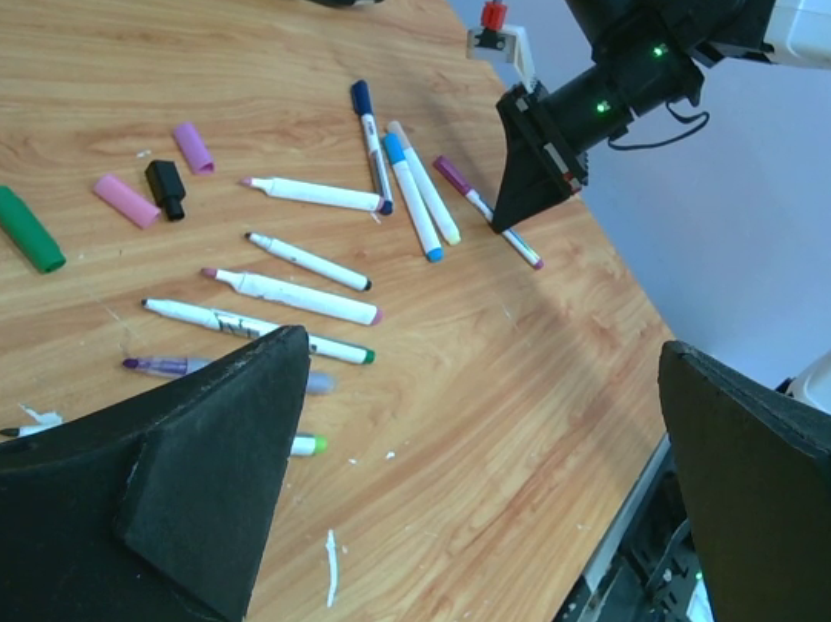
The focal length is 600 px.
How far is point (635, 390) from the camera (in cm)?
59.1
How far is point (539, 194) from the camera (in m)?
0.53
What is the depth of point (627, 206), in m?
0.80
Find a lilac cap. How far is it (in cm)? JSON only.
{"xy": [441, 162], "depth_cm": 54.9}
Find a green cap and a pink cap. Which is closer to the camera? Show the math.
Green cap: pixel (2, 203), depth: about 25.7 cm
Pink cap: pixel (128, 203), depth: about 30.1 cm
Depths: 25.7 < 30.1
Closer to the camera: green cap
